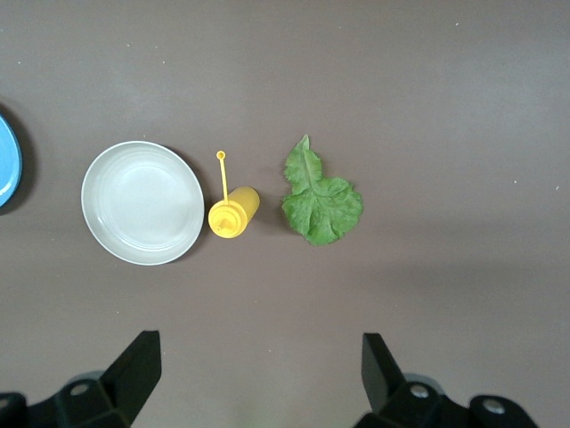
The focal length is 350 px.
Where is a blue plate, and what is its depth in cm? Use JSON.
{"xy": [11, 155], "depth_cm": 54.3}
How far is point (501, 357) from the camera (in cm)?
59.3
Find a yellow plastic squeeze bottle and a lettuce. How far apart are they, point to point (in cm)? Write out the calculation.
Yellow plastic squeeze bottle: at (230, 216), depth ~ 40.5 cm
Lettuce: at (323, 207), depth ~ 53.9 cm
Offset in the image plane ~ 12.4 cm
Depth offset = 53.9 - 40.5 = 13.4 cm
Total distance = sqrt(offset in the image plane**2 + depth offset**2) = sqrt(12.4**2 + 13.4**2) = 18.3 cm
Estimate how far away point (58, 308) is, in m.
0.61
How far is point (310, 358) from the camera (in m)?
0.61
